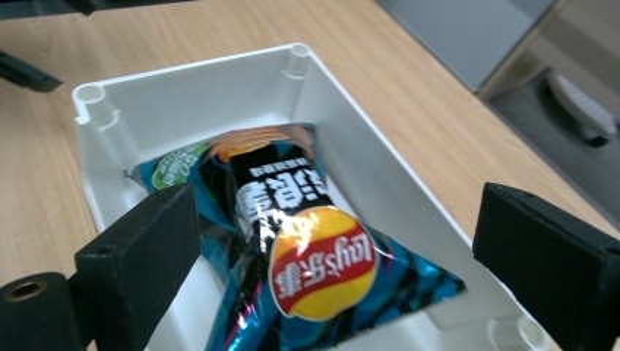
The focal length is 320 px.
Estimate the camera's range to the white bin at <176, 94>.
around 25.7 cm

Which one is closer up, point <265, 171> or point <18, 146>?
point <265, 171>

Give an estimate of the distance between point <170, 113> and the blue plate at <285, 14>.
I don't see a blue plate.

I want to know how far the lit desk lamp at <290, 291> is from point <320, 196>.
I can't answer that: there isn't a lit desk lamp in the photo.

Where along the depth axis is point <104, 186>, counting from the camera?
around 24.1 cm

